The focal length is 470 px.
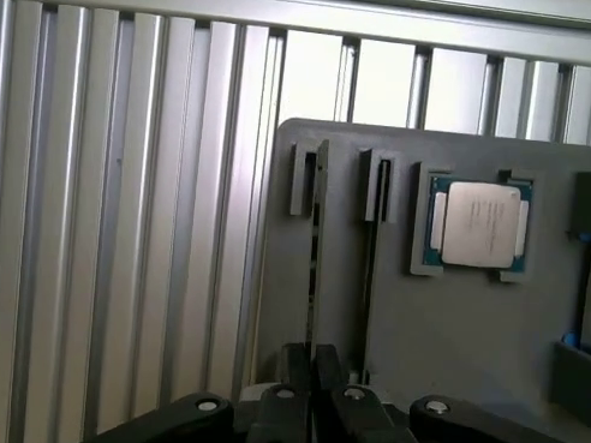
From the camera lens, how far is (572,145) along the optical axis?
260 mm

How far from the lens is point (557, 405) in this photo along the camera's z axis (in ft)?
0.85

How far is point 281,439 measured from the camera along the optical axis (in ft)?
0.29

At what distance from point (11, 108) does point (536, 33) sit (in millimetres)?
287

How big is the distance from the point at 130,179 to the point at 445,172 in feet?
0.54

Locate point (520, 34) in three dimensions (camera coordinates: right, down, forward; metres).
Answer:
(0.123, -0.102, 0.263)

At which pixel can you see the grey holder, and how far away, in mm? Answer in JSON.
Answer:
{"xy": [464, 337], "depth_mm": 258}

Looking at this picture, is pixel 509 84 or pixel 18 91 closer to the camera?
pixel 18 91

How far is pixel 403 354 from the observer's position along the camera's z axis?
255mm

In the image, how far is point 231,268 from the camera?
25.4cm

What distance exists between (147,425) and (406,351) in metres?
0.19

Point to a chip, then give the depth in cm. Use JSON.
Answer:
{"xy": [478, 226], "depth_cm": 24.2}

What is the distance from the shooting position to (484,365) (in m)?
0.26

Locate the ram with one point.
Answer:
[312, 276]

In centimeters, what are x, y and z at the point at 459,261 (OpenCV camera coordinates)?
(8.2, 2.0, 24.2)

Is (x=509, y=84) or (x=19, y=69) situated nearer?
(x=19, y=69)

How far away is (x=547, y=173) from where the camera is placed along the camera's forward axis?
258mm

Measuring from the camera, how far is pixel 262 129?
0.831 feet
